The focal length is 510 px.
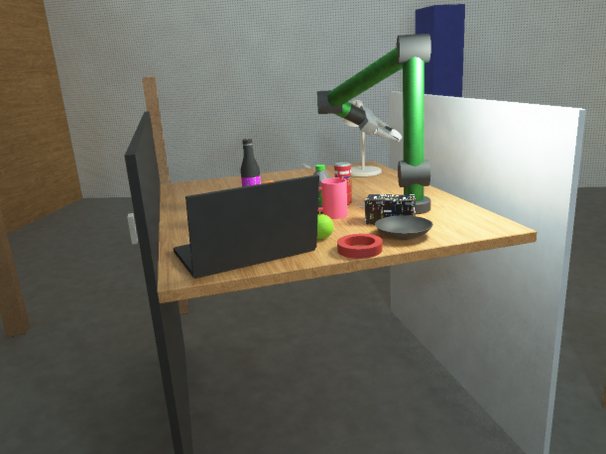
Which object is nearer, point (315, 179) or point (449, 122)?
point (315, 179)

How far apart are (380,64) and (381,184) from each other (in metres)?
0.501

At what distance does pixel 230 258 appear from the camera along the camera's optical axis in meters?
1.164

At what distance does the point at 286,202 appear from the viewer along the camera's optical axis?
3.833 ft

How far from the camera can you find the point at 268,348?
232.4 centimetres

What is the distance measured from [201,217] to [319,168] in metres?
0.586

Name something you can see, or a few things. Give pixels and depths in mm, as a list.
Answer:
- bowl (404,226): 1380 mm
- laptop (250,225): 1151 mm
- mug (334,197): 1489 mm

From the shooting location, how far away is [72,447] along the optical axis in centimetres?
178.7

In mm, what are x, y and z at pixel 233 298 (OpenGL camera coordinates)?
(-388, -401, -2839)

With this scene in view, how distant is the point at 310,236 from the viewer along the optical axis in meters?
1.243

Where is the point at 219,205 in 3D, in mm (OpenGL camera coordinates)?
(-180, 46, -1094)

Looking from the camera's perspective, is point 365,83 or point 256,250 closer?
point 256,250

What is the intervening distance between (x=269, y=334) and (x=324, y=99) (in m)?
1.213

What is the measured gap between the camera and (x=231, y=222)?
1125mm

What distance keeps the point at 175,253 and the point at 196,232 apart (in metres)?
0.234

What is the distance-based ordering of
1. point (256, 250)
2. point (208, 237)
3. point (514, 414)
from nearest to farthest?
1. point (208, 237)
2. point (256, 250)
3. point (514, 414)

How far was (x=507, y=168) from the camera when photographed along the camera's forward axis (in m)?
1.519

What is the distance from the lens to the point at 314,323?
251.5 centimetres
